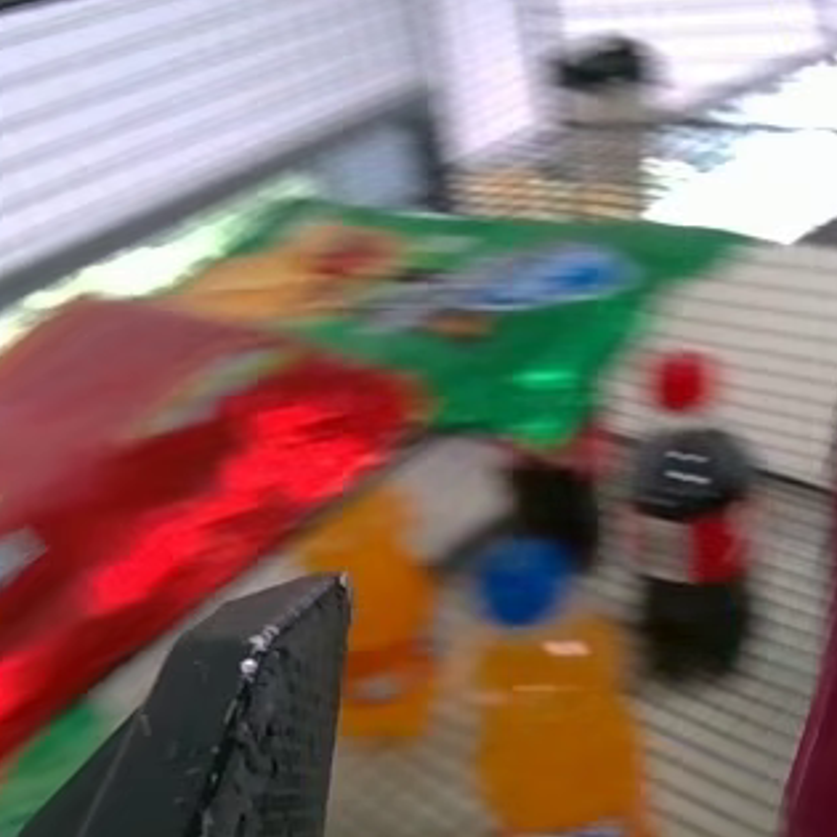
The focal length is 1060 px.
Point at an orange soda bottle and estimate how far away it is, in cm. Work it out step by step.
Pixel: (561, 742)
Endpoints: (482, 735), (633, 719)
Size in pixels = sqrt((633 - 482)**2 + (735 - 719)**2) = 152 px
True size ~ 5.3 cm
Depth = focal length * true size / size in pixels = 1060 * 5.3 / 152 = 37.0 cm
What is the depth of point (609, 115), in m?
0.834
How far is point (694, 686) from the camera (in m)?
0.479
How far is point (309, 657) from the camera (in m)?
0.088
